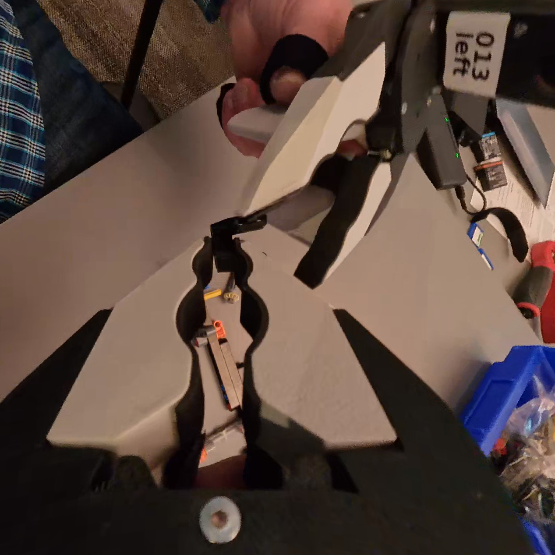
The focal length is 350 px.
1. Does the camera see the blue bin near <514, 378> at a greater distance than the point at <117, 291>? Format: JSON
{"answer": true}
2. Is the camera closer to the point at <359, 252> than to the point at <310, 472>? Format: JSON
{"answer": false}
3. does the camera sit more than 30 cm from the point at <88, 263>
Format: JSON
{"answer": false}
4. Depth reading at the point at <440, 120>? Answer in centimetres. No need to be exact. Format: JSON
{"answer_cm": 50}
5. Let me check the distance from the point at <359, 252> to the blue bin near <514, 378>. Answer in centimetres. No need to be exact. Format: JSON
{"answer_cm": 21}
6. Please report the distance between the lens and the point at <400, 95>. Answer in centimetres. No need to be exact. Format: JSON
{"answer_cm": 18}
